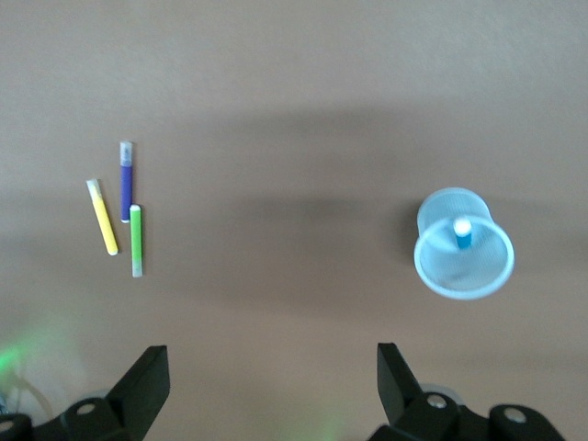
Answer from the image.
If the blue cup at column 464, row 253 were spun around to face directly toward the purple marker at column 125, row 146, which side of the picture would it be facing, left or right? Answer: left
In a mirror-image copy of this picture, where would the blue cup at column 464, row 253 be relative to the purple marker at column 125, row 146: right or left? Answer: left
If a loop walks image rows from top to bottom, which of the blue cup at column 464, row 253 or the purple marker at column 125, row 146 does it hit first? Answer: the purple marker
